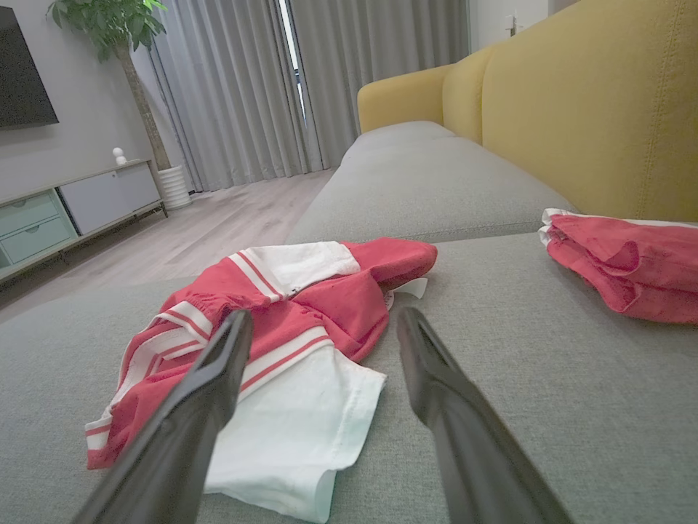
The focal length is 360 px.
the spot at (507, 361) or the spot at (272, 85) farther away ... The spot at (272, 85)
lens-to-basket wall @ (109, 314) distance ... No basket wall in view
